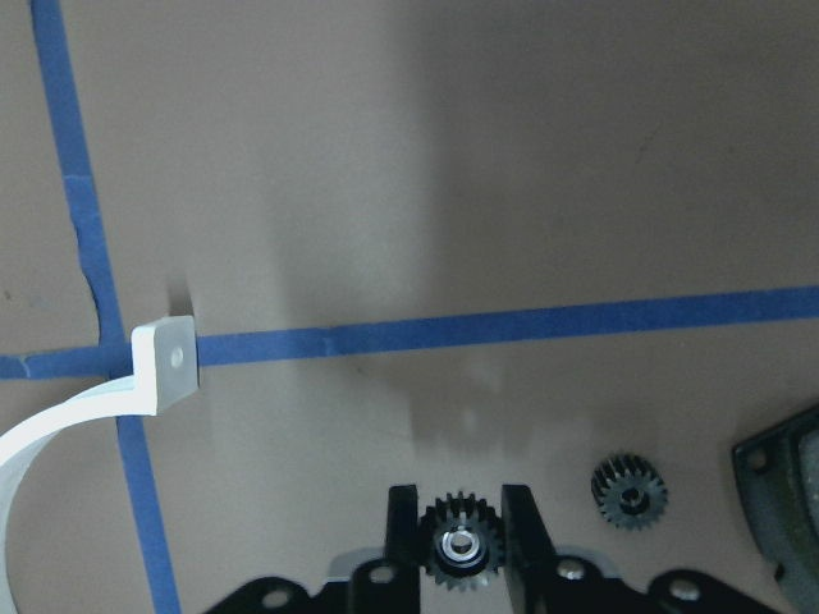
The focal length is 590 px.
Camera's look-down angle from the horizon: 78 deg
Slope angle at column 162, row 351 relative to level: 87 deg
